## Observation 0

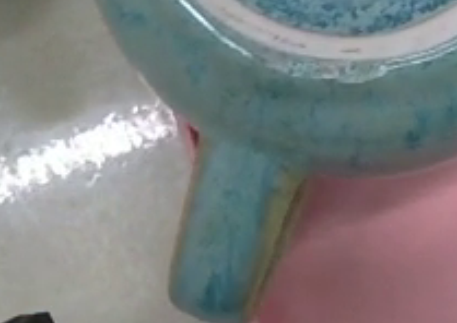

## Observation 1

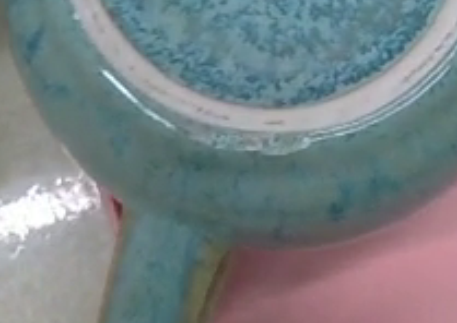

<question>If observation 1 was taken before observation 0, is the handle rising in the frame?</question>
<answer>Yes.</answer>
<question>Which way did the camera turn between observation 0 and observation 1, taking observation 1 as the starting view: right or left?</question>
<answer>Left.</answer>
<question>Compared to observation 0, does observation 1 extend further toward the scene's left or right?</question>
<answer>Right.</answer>
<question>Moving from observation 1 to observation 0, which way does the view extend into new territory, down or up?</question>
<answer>Down.</answer>
